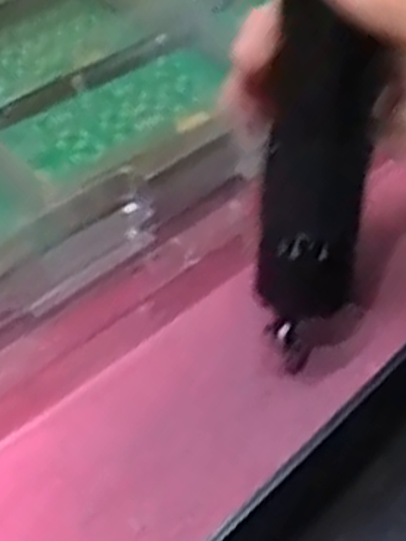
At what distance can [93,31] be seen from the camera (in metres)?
0.45

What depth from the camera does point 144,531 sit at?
33.5 cm

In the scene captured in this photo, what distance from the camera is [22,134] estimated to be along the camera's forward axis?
40.3 cm

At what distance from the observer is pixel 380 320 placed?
1.281ft

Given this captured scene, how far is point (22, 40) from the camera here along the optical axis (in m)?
0.45

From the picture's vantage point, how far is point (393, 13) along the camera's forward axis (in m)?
0.28

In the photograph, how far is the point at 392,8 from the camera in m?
0.28

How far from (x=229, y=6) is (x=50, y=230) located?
15.3 centimetres

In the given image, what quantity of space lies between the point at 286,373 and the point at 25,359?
8.9 cm

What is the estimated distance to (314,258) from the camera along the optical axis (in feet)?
1.11

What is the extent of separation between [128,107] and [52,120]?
29mm

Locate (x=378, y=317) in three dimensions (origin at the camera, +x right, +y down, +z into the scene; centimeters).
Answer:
(6.5, 1.7, 39.1)

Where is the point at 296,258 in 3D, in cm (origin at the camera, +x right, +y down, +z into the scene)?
(3.0, -0.4, 34.0)

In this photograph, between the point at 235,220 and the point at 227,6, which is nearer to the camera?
the point at 235,220

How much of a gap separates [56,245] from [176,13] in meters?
0.16

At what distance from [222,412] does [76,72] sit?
0.16 meters

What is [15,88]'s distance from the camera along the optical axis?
42.0 cm

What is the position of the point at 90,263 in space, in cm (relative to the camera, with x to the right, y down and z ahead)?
(-3.8, -0.3, 36.4)

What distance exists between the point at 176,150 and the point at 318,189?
0.253 ft
